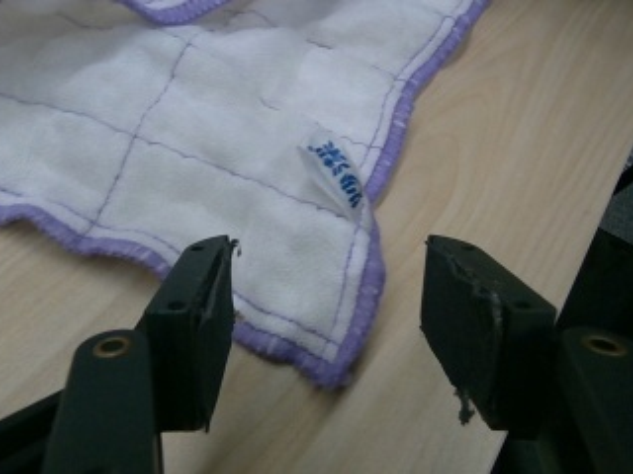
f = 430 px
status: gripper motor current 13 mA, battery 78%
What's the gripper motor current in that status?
13 mA

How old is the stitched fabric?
Can't tell its age from a photo

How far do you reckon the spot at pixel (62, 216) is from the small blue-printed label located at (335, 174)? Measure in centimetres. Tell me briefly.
About 8.8 cm.

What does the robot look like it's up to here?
Probably reaching to grasp a fabric corner

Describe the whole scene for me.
A white quilted cloth with purple edging and purple stitched lines lies on a light wood-grain surface, with a small tag near one corner. Two dark gripper fingers with worn, ragged edges come in from the bottom, open on either side of that corner. Past the right edge of the surface it's mostly dark.

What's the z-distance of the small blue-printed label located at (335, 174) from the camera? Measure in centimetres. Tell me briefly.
Roughly 14.5 cm from the viewpoint.

